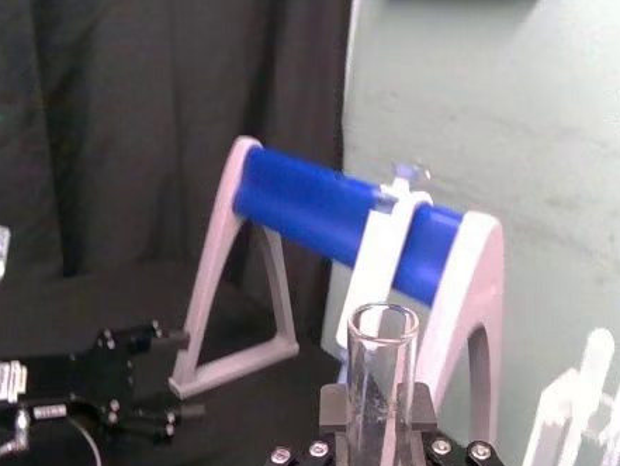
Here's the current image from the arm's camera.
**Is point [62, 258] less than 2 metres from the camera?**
yes

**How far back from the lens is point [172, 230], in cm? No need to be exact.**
~95 centimetres

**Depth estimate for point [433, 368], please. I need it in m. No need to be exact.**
~0.38 metres

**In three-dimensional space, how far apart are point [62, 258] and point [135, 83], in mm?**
~284 millimetres

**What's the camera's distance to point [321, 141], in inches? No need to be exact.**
~40 inches

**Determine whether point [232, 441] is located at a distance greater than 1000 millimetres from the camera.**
no

